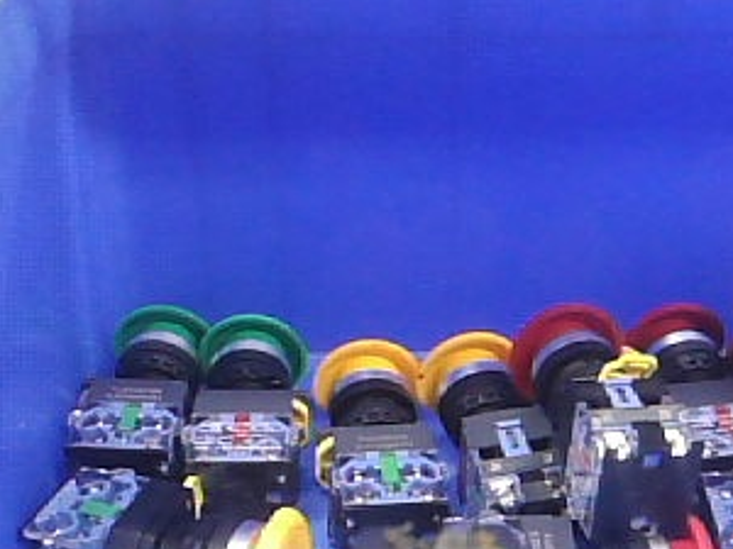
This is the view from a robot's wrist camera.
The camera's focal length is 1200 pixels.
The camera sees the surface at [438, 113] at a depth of 16.5 inches.
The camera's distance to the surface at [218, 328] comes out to 16.7 inches.
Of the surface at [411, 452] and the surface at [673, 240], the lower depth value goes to the surface at [411, 452].
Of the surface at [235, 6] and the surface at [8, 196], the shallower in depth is the surface at [8, 196].
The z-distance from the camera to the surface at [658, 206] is 17.1 inches.
